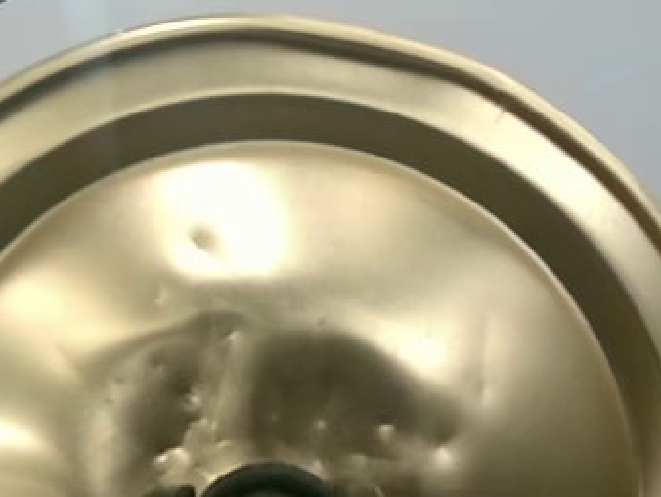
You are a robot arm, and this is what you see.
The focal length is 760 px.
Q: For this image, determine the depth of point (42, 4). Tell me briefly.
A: Looking through the camera, point (42, 4) is about 407 millimetres away.
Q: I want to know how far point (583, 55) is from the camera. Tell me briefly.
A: The distance between the lens and point (583, 55) is 404 millimetres.
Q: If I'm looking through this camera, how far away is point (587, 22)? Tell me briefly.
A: Looking through the camera, point (587, 22) is about 405 millimetres away.
